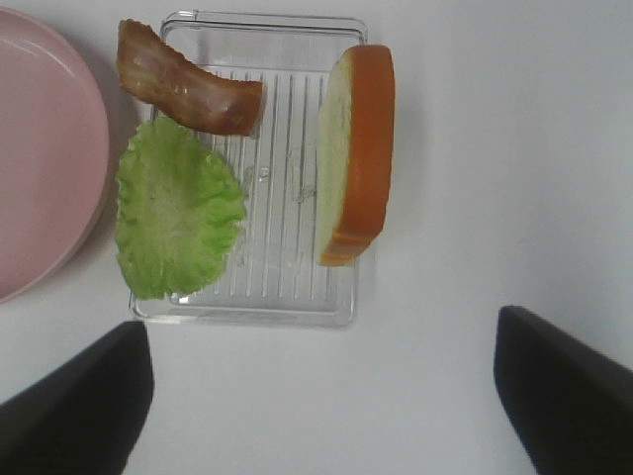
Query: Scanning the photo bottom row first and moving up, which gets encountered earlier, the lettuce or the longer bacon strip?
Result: the lettuce
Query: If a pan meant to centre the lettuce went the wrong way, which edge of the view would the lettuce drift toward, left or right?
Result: left
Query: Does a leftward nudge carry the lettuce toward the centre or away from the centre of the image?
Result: away from the centre
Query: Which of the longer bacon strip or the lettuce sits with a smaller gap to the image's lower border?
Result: the lettuce
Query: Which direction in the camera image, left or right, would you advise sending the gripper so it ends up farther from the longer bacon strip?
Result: right
